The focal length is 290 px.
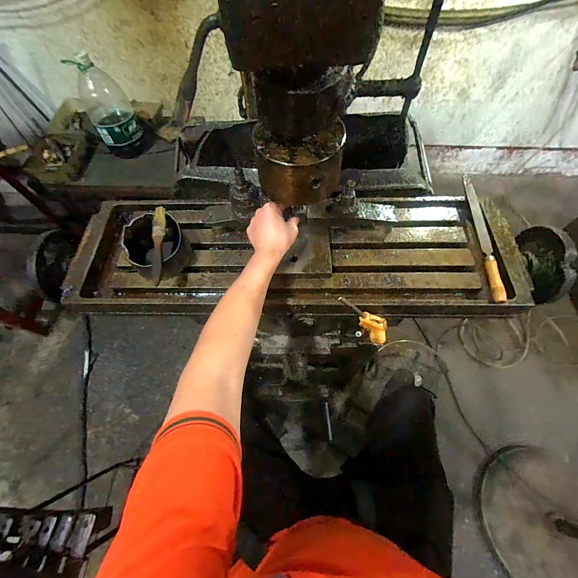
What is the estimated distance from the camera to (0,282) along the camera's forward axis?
155.6 cm

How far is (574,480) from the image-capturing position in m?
1.11

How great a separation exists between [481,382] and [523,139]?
4.456ft

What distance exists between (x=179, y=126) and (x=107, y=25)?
17.94 inches

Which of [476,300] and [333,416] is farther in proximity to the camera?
[333,416]

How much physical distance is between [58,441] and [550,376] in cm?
210.4

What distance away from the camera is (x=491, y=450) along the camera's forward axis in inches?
44.34

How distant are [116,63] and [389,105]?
1.35 metres

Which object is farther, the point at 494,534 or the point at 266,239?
the point at 494,534

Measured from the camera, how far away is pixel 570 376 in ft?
4.25

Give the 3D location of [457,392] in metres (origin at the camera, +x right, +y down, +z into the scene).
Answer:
(0.723, 0.444, 1.245)

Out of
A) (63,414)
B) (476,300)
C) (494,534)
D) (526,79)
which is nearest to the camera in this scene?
(476,300)

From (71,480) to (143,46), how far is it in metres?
1.87

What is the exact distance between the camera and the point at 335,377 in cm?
123.4

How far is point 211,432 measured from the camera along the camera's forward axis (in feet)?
0.76

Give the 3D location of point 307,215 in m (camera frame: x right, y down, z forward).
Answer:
(0.033, -0.132, 0.515)

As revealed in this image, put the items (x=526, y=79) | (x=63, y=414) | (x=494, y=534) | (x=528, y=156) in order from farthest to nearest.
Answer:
1. (x=528, y=156)
2. (x=526, y=79)
3. (x=63, y=414)
4. (x=494, y=534)

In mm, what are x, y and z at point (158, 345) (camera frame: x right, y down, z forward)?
(-647, 278, 1395)

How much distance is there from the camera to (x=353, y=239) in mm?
538

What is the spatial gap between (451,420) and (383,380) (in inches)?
15.27

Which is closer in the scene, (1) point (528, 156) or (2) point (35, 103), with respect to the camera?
(2) point (35, 103)

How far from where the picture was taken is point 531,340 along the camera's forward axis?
131.9cm

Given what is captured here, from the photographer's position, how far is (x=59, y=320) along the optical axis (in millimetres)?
1377
